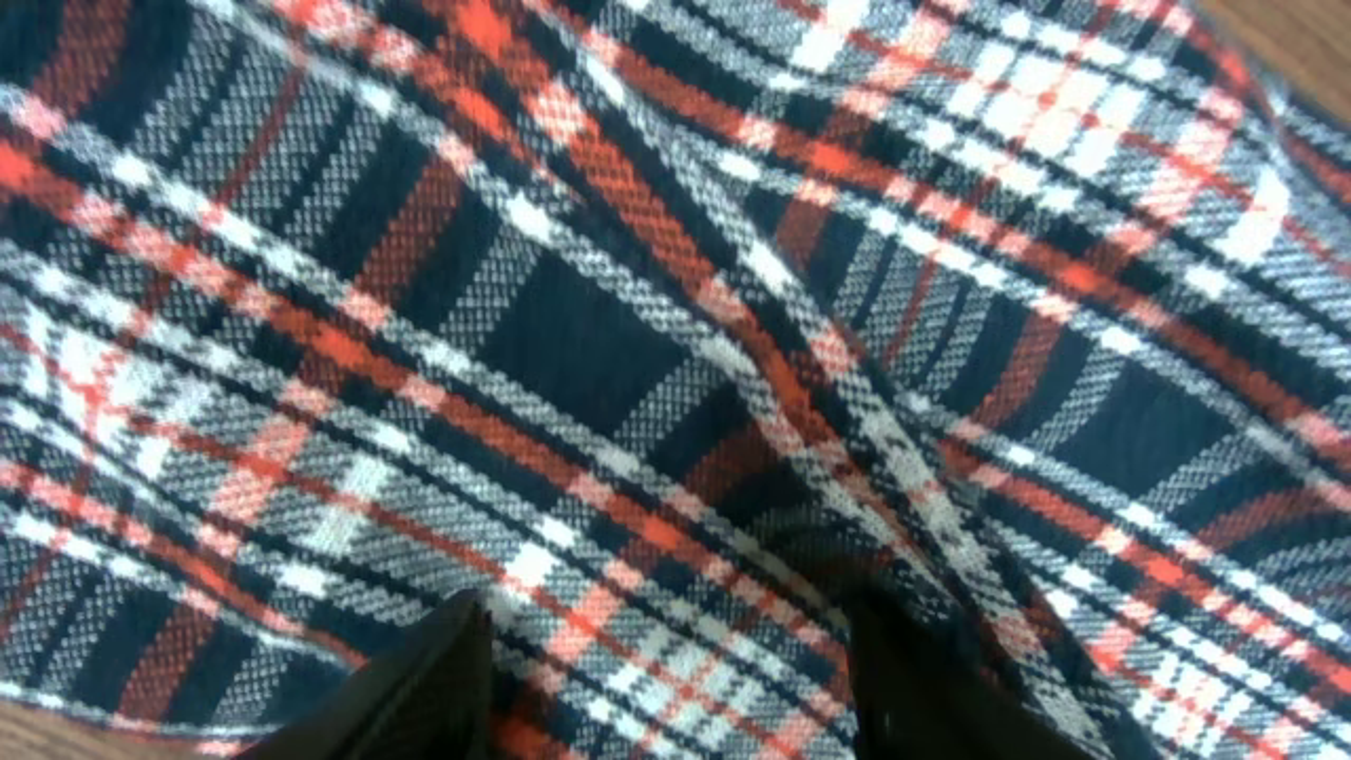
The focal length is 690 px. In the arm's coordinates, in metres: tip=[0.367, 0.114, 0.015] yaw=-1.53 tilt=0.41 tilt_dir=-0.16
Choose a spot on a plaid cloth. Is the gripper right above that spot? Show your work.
Plaid cloth: at (663, 315)
Going straight down, the gripper lands at: (668, 618)
Gap right in the picture: about -0.001 m
Gap up in the picture: about 0.042 m
Picture right, in the arm's axes = (cos(yaw), sin(yaw)) = (cos(-1.53), sin(-1.53)) = (0.041, -0.999)
Picture up, in the arm's axes = (-sin(yaw), cos(yaw)) = (0.999, 0.041)
Move = gap right * picture right + gap up * picture up = -0.001 * (0.041, -0.999) + 0.042 * (0.999, 0.041) = (0.042, 0.003) m
Goal = tip + move = (0.367, 0.114) + (0.042, 0.003) = (0.409, 0.117) m
Length of the move = sqrt(0.042^2 + 0.003^2) = 0.042 m
Lined up (within 0.02 m)? 0.042 >= 0.02, so no
